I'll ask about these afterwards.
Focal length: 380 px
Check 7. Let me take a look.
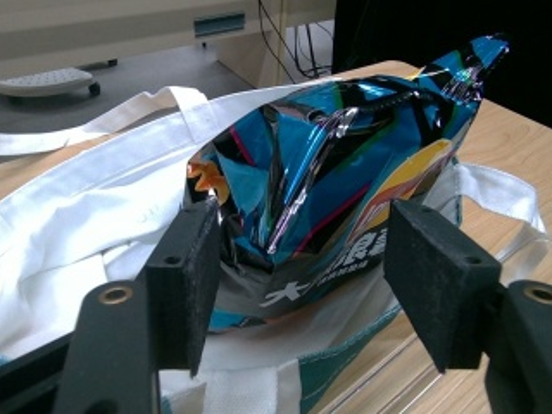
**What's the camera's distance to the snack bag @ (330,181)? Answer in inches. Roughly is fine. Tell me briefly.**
5 in or so.

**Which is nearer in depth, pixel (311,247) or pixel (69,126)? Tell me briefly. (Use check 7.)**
Pixel (311,247) is nearer the lens.

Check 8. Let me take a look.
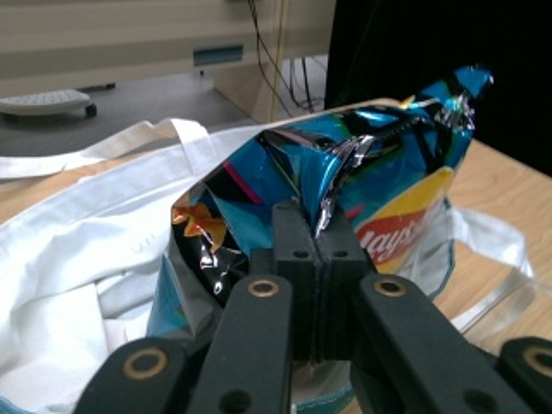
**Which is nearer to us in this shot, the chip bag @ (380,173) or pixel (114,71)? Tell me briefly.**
Closer: the chip bag @ (380,173)

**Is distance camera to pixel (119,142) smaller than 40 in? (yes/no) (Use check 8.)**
Yes.

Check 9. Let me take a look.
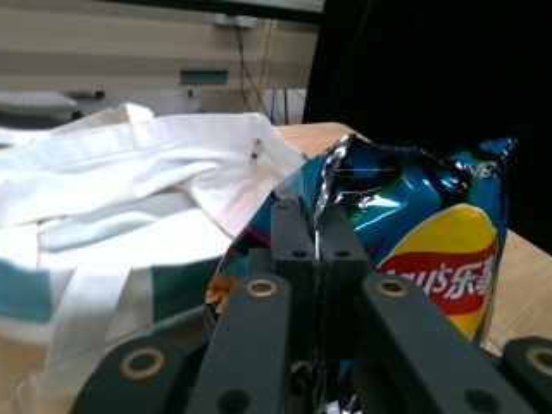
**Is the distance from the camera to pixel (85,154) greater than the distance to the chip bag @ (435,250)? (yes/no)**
Yes.

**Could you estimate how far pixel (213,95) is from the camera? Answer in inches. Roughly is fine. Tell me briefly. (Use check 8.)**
Pixel (213,95) sits about 77 in away.

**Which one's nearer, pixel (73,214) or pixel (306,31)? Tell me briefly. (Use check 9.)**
Going with pixel (73,214).

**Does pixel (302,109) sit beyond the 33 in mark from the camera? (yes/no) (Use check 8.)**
Yes.

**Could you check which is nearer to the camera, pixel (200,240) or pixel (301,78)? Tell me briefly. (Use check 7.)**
Pixel (200,240) is closer to the camera.

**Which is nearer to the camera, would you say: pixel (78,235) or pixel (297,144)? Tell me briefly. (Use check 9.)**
Pretty sure it's pixel (78,235).

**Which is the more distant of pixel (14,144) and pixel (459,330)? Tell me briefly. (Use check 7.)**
That's pixel (14,144).

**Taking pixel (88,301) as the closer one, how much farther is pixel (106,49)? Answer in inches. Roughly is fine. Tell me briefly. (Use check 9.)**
The gap is 43 in.

